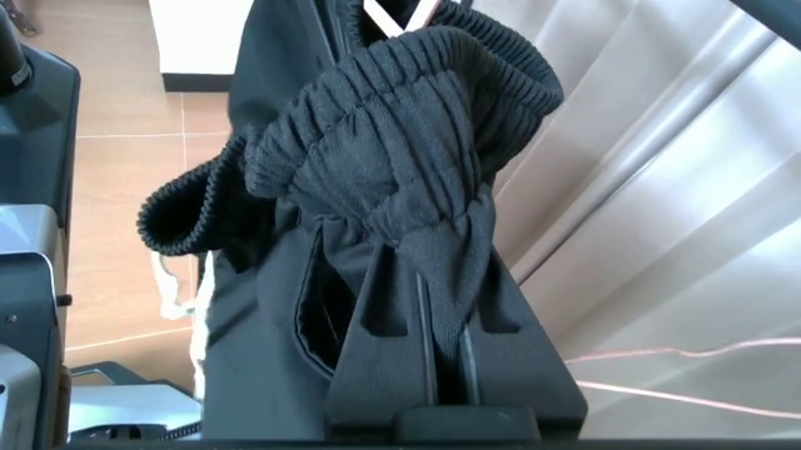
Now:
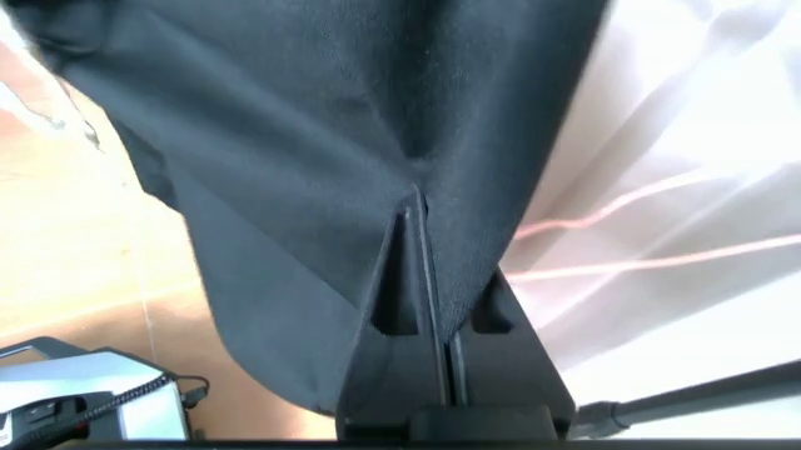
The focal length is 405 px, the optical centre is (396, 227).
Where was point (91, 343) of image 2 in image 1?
[145, 370]
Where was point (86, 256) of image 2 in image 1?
[150, 284]
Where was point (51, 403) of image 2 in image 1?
[109, 429]
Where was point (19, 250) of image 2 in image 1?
[93, 271]
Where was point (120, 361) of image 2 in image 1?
[175, 396]
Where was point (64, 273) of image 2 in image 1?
[128, 297]
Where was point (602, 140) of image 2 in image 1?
[673, 250]
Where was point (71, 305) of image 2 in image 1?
[130, 330]
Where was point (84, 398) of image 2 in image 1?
[139, 428]
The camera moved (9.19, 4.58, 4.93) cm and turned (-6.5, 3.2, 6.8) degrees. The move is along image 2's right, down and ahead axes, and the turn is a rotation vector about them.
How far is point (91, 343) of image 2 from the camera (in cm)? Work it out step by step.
Match in image 1: (145, 370)
Lens distortion: small
Corrected for the turn = (145, 370) rotated by (6.5, -3.2, -6.8) degrees = (139, 354)
Disparity in x = 139 − 91 = 48 px
Pixels from centre = 139 − 396 = -257 px
Depth = (focal length × move right − pixels from centre × move ahead) / disparity = (405 × 9.19 − (-257) × 4.93) / 48 = (3721.95 − (-1267.01)) / 48 = 4988.96 / 48 = 103.9 cm
